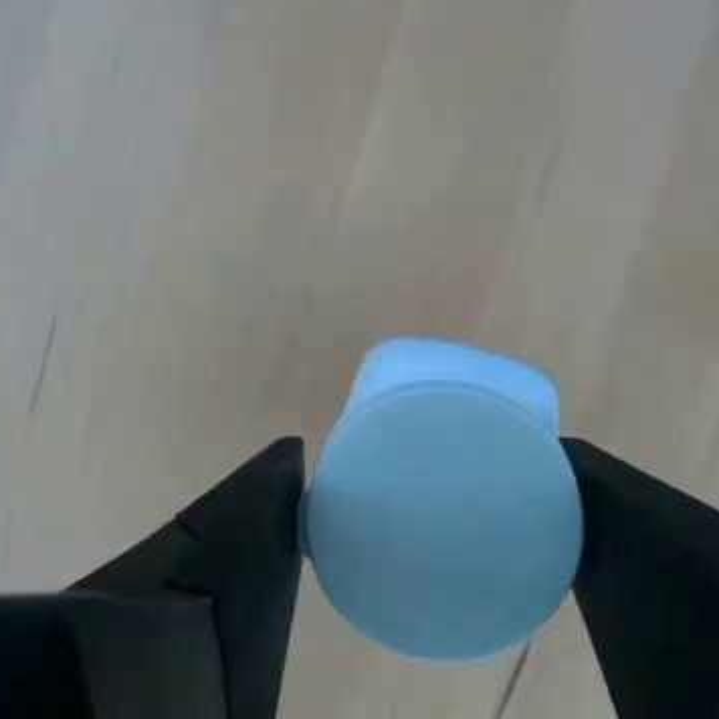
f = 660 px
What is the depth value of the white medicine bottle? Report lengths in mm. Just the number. 93
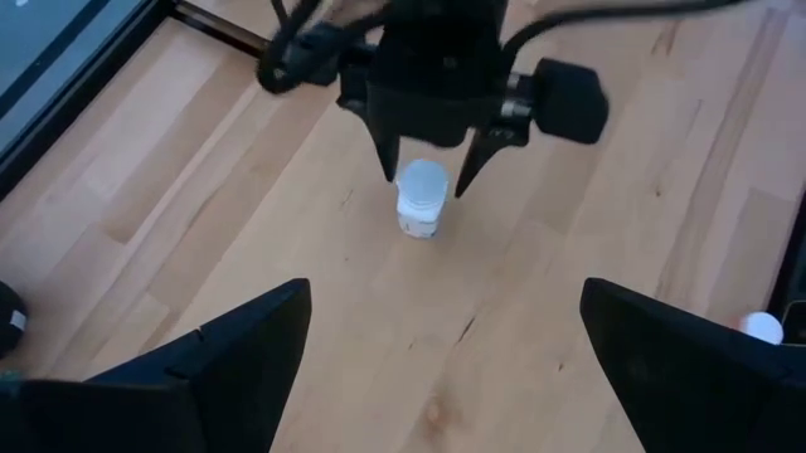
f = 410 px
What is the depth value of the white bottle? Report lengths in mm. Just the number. 324
